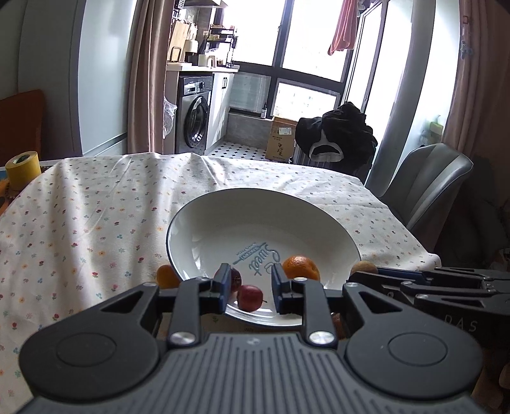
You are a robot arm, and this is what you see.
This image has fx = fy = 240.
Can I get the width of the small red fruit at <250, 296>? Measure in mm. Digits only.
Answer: 21
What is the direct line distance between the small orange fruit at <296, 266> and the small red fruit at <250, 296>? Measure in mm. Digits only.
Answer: 55
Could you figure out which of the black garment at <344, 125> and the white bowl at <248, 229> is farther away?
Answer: black garment
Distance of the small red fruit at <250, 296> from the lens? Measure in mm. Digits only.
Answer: 181
